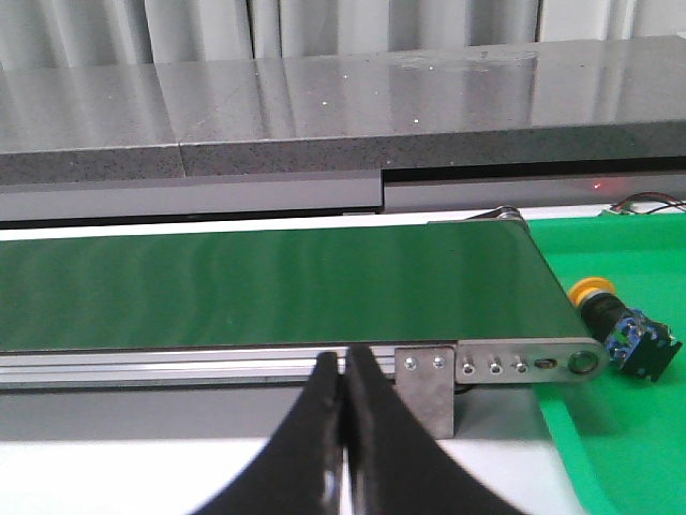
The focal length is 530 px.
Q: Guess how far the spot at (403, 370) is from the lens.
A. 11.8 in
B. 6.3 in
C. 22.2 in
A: A.
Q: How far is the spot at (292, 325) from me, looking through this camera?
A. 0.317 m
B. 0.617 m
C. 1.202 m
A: A.
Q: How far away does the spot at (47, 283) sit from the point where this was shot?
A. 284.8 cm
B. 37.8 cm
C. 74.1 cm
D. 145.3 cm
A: B.
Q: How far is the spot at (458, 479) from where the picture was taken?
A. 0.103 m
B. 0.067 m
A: B.
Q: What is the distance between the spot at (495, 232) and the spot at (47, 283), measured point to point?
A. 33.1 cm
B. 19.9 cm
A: A.
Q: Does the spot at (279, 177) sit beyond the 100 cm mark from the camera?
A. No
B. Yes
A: A.
